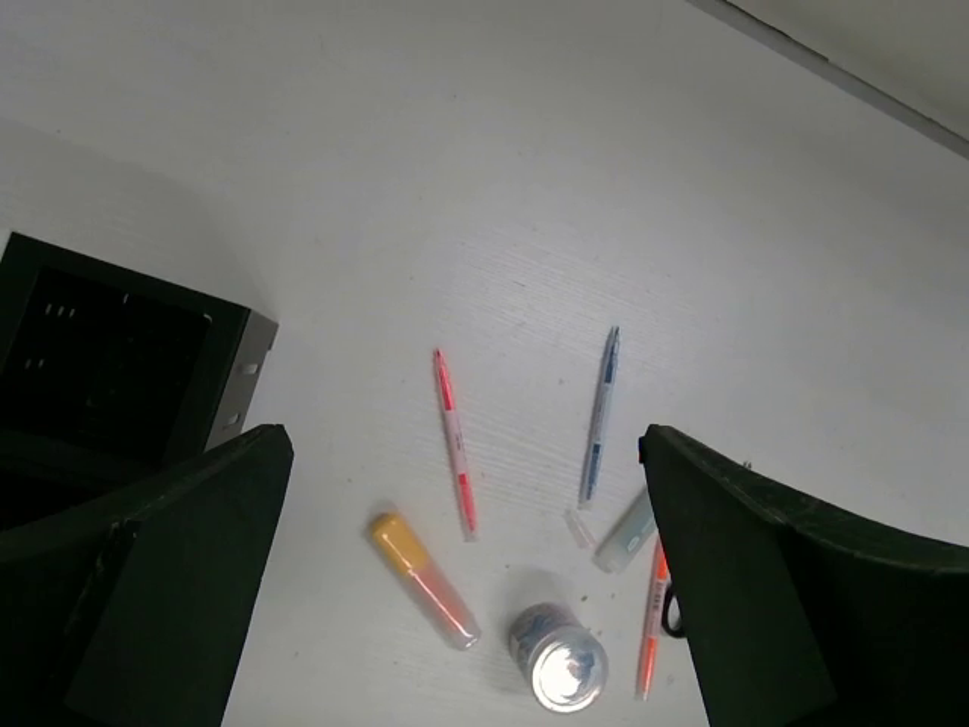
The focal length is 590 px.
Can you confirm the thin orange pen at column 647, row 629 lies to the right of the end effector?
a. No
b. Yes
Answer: b
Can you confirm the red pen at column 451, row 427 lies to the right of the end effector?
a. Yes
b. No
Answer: b
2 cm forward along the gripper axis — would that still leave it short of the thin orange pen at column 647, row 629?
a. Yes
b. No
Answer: a
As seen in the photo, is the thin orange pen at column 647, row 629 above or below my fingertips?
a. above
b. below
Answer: b
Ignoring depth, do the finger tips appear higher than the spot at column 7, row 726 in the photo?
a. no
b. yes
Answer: b
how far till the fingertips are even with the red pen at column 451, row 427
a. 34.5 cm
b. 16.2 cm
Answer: b
